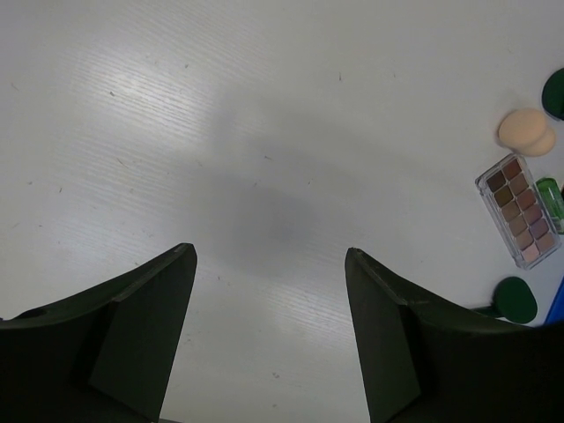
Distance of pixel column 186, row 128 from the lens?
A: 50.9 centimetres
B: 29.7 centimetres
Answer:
B
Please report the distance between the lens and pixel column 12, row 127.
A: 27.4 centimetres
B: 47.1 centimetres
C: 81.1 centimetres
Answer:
A
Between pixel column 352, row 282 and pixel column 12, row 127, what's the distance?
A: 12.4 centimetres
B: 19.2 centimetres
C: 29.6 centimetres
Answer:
C
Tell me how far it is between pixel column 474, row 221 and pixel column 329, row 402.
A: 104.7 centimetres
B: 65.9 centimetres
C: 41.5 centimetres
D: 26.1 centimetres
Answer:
D
